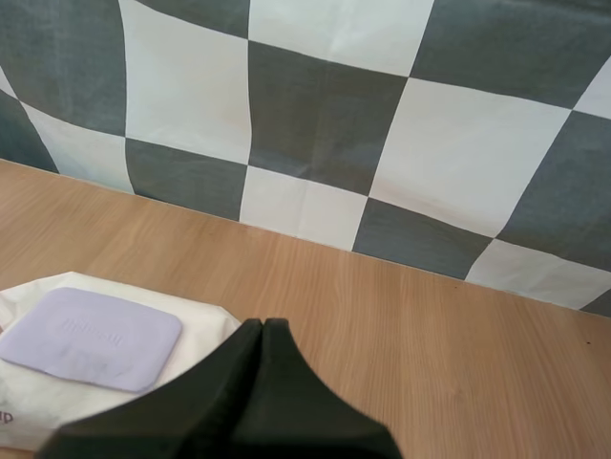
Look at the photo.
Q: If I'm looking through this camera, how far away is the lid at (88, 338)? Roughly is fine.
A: It's about 10 inches away.
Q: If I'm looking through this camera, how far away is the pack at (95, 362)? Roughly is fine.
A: It's about 10 inches away.
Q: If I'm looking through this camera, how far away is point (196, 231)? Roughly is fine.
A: It's about 18 inches away.
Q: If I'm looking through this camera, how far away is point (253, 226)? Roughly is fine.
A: It's about 19 inches away.
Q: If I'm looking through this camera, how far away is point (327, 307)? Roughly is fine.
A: It's about 16 inches away.
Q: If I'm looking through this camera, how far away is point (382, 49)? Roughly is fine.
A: It's about 13 inches away.
